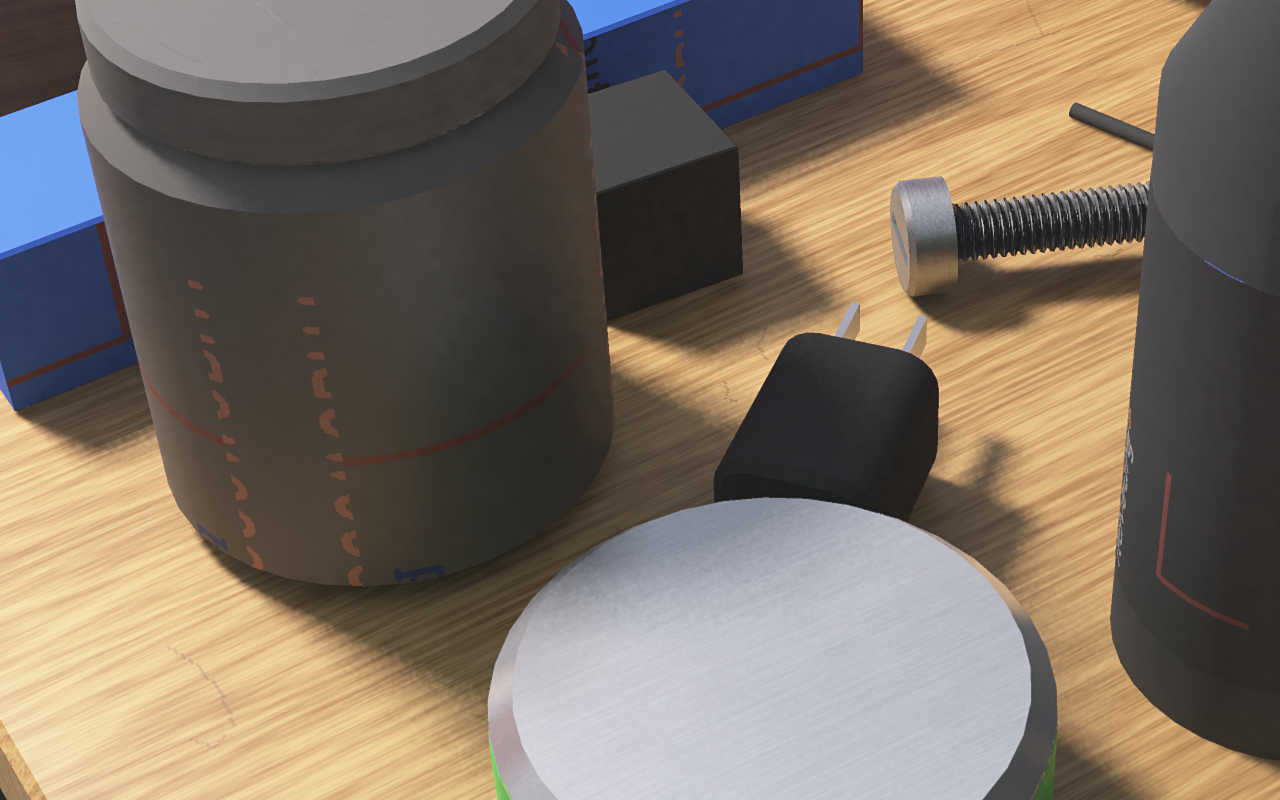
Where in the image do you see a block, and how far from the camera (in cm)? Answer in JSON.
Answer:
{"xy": [662, 194], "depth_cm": 48.3}

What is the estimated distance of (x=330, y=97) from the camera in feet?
1.23

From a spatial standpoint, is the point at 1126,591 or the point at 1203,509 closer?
the point at 1203,509

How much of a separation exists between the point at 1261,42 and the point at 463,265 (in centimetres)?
12.9

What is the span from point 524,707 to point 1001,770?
7.0 cm

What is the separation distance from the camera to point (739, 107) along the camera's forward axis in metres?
0.54

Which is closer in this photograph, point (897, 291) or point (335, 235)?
point (335, 235)

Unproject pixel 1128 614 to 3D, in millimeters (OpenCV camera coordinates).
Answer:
(80, 35, 411)

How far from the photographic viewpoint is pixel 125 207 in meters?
0.40

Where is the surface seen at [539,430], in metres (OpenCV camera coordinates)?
(-0.017, 0.005, 0.429)

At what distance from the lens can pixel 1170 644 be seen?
1.313ft

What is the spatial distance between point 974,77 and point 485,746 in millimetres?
214

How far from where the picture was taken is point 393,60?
1.237 feet

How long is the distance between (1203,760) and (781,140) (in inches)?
7.37

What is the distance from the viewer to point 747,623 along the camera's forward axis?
1.256 feet

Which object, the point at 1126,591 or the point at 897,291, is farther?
the point at 897,291

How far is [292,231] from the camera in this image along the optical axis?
38.5 centimetres

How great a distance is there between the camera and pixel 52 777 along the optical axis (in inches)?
16.29

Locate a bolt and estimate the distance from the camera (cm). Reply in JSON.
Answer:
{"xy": [1001, 227], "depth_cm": 48.8}
